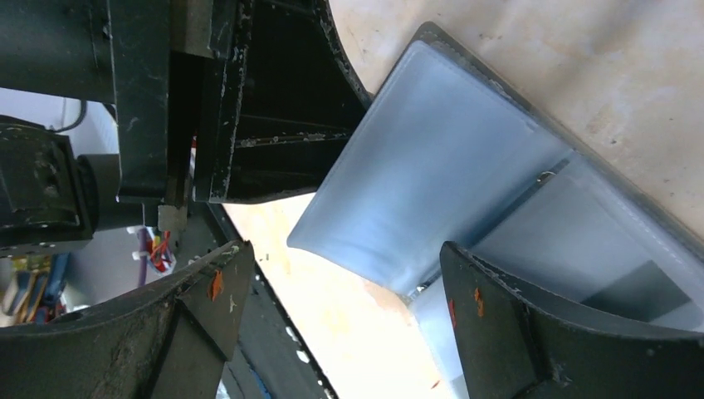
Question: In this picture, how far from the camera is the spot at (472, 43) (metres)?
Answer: 0.144 m, roughly.

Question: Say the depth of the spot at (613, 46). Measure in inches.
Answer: It's about 4.5 in away.

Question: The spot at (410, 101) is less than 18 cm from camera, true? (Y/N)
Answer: Y

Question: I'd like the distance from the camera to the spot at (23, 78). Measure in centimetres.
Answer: Its depth is about 8.2 cm.

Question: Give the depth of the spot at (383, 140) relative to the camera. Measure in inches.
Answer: I'd estimate 5.1 in.

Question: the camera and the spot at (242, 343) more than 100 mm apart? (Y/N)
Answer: Y

